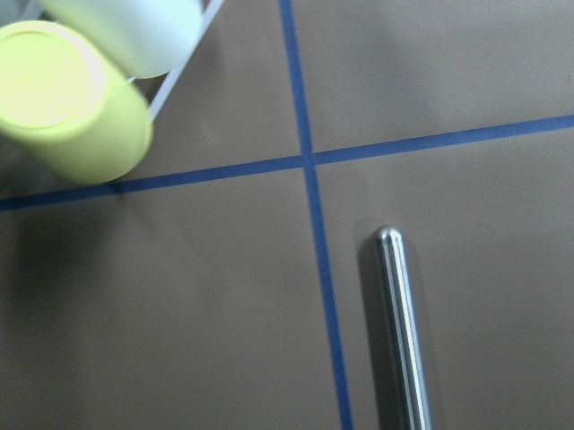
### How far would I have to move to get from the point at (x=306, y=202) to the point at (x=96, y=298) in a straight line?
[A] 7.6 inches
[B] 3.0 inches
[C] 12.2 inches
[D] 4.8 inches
[A]

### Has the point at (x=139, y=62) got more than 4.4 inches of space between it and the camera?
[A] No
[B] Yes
[B]

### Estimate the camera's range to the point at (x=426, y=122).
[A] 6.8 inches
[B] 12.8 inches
[B]

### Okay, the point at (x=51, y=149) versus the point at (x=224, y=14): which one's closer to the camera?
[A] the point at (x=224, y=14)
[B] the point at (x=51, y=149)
[B]

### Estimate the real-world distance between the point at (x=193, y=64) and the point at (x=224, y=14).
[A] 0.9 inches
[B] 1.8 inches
[B]

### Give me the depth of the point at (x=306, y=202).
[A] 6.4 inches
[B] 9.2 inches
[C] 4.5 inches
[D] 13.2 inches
[D]

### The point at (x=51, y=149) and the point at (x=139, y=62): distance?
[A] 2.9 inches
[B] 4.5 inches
[A]

